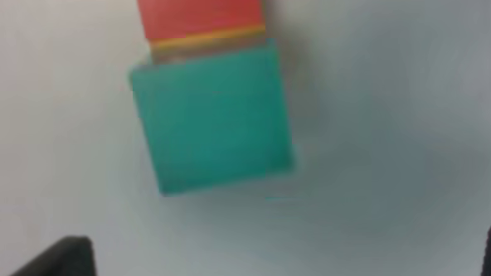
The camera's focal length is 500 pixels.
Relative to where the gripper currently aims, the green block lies 1.7 centimetres left and 2.3 centimetres up.
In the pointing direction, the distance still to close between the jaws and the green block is 3.7 centimetres.
